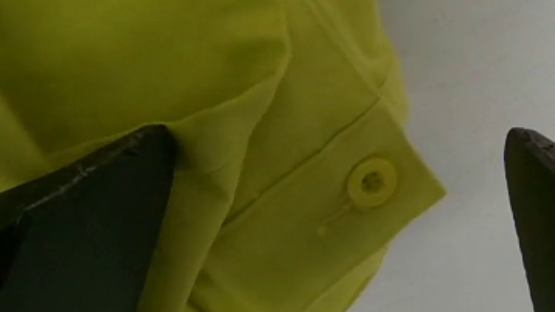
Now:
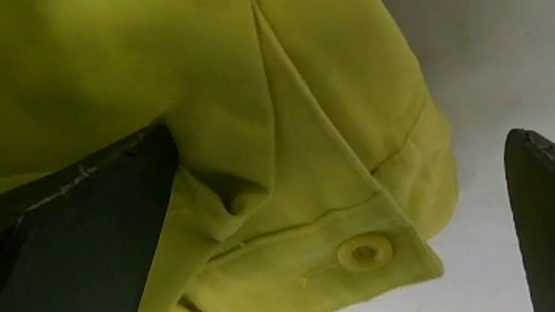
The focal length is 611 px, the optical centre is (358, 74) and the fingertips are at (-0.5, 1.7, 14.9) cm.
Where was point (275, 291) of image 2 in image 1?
[293, 251]
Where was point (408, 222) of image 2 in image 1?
[406, 140]
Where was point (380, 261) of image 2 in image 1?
[387, 192]
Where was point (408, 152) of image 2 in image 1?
[389, 89]
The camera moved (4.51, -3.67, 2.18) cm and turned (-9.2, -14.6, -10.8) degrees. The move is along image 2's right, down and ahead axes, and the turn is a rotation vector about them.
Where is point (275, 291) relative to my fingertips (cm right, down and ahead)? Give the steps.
In image 1: (293, 251)
Lens distortion: small
Corrected for the turn = (293, 251) rotated by (9.2, 14.6, 10.8) degrees = (427, 148)
Disparity in x = 427 − 275 = 152 px
Pixels from centre = 427 − 358 = 69 px
Depth = (focal length × move right − pixels from centre × move ahead) / disparity = (611 × 4.51 − 69 × 2.18) / 152 = (2755.61 − 150.42) / 152 = 2605.19 / 152 = 17.1 cm
Right of the camera = (x − centre x) × depth / focal length = (275 − 358) × 17.1 / 611 = -2.3 cm
Down from the camera = (y − centre y) × depth / focal length = (291 − 74) × 17.1 / 611 = 6.1 cm
From the fingertips = (right, down, depth) − fingertips = (-2.3, 6.1, 17.1) − (-0.5, 1.7, 14.9) = (-1.8, 4.4, 2.2) cm
Between the fingers? no
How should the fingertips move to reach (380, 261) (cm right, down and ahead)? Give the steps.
In image 1: (387, 192)
Lens distortion: small
Corrected for the turn = (387, 192) rotated by (9.2, 14.6, 10.8) degrees = (531, 114)
Disparity in x = 531 − 380 = 151 px
Pixels from centre = 531 − 358 = 173 px
Depth = (focal length × move right − pixels from centre × move ahead) / disparity = (611 × 4.51 − 173 × 2.18) / 151 = (2755.61 − 377.14) / 151 = 2378.47 / 151 = 15.8 cm
Right of the camera = (x − centre x) × depth / focal length = (380 − 358) × 15.8 / 611 = 0.6 cm
Down from the camera = (y − centre y) × depth / focal length = (261 − 74) × 15.8 / 611 = 4.8 cm
From the fingertips = (right, down, depth) − fingertips = (0.6, 4.8, 15.8) − (-0.5, 1.7, 14.9) = (1.1, 3.1, 0.9) cm
Between the fingers? no
